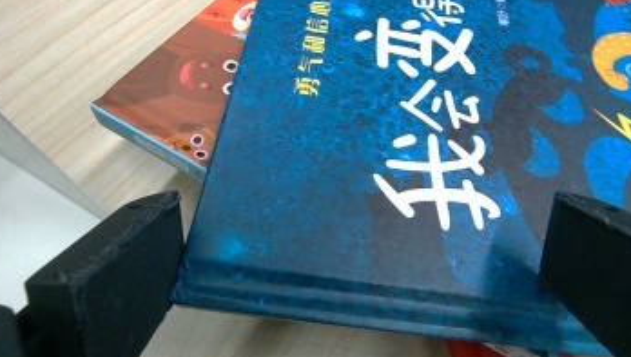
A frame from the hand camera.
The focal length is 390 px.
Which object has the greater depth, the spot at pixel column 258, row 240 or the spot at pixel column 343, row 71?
spot at pixel column 343, row 71
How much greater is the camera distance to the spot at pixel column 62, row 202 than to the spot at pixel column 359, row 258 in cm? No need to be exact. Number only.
6
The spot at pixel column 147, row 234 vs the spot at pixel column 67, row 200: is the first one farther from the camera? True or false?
false
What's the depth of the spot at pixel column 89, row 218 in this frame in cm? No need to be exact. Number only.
14
